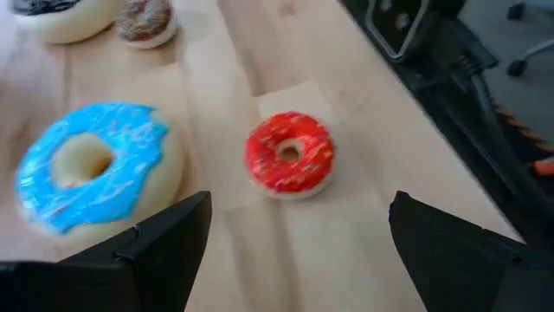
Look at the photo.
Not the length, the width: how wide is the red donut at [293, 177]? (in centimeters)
Approximately 4.6 centimeters.
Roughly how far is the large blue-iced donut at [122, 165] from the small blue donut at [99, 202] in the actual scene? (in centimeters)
Roughly 2.0 centimeters in a straight line.
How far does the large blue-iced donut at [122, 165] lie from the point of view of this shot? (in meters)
The camera is 0.139 meters from the large blue-iced donut at [122, 165].
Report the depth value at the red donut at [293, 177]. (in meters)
About 0.139 meters.
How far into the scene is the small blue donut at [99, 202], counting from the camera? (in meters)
0.131 meters, roughly.
